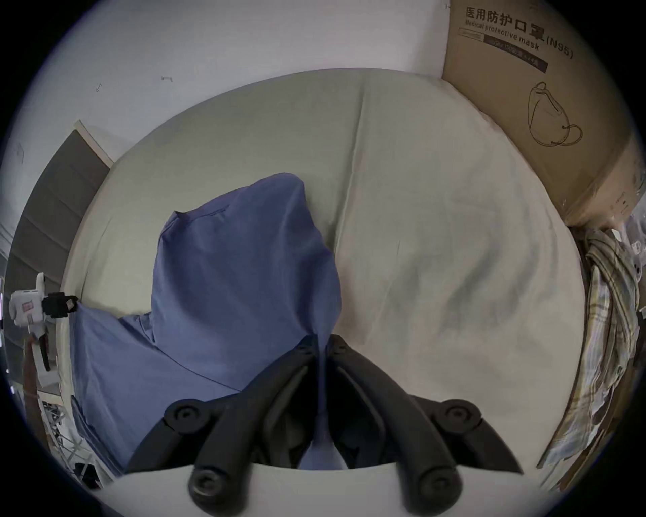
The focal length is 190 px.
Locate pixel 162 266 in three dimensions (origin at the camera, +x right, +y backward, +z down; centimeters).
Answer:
(-16.1, -14.8, 0.8)

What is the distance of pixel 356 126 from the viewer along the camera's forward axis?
212mm

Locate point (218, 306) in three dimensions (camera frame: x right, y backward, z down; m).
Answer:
(-0.084, -0.136, 0.038)

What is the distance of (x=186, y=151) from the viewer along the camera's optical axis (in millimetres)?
255

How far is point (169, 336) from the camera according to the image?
134 mm

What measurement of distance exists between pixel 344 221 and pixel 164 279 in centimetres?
17.9

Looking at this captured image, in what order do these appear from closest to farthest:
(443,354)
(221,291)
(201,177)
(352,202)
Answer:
(443,354), (221,291), (352,202), (201,177)

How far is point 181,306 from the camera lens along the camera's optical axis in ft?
0.441

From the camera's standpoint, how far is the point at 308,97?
0.904 feet

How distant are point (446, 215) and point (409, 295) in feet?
0.281

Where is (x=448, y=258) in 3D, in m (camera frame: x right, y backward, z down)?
(0.101, -0.132, 0.000)

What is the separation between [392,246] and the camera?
14.0cm

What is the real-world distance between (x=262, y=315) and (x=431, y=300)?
0.123 m

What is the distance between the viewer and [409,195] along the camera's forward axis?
15.9 cm

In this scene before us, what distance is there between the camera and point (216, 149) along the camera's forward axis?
233 millimetres

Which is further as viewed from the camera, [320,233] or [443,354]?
[320,233]

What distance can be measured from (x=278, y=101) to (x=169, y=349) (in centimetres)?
42.3

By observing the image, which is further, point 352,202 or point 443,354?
point 352,202

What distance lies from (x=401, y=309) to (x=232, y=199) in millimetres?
176

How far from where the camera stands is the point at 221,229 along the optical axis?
0.159 m

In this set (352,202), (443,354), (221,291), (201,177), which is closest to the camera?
(443,354)

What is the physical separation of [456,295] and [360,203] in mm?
109
